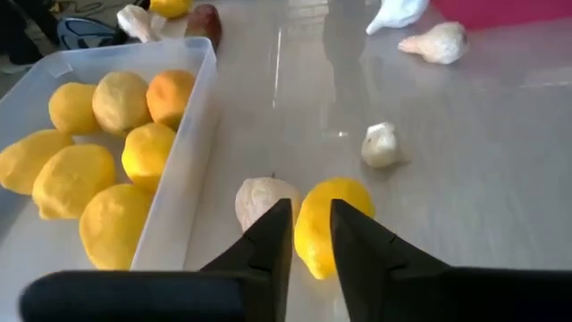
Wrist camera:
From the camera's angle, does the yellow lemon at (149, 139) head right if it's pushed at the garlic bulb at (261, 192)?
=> Yes.
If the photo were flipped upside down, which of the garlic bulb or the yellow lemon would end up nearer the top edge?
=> The garlic bulb.
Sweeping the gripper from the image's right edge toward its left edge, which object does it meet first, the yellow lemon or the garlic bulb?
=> The garlic bulb.
